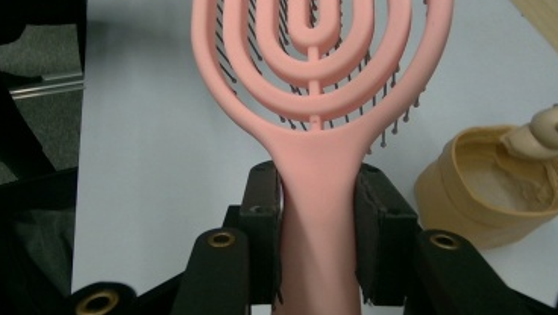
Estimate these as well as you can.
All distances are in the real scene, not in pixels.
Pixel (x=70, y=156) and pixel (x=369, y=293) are 47 inches apart.
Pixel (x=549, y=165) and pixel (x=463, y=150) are 2 inches apart.
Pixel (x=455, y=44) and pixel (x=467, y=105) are 3 inches apart.
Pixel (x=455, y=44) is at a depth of 14 inches.
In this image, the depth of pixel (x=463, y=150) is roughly 9 inches.
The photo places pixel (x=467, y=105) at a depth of 13 inches.
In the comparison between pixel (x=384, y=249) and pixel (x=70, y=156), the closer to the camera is pixel (x=384, y=249).
